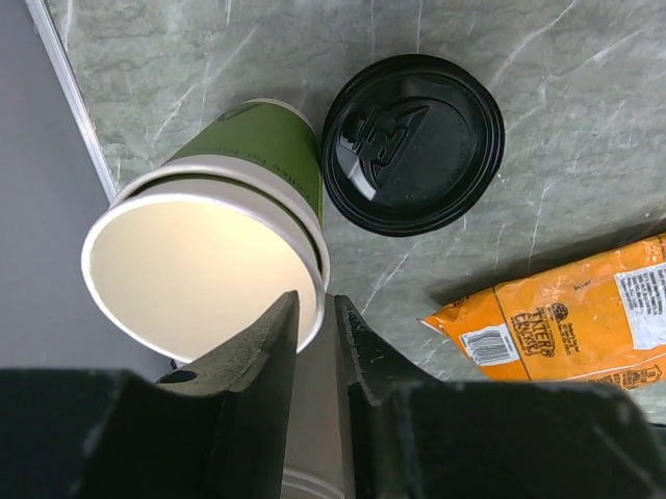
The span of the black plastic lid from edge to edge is 0.094m.
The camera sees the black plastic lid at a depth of 0.215m.
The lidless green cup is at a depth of 0.151m.
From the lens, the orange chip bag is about 0.267m away.
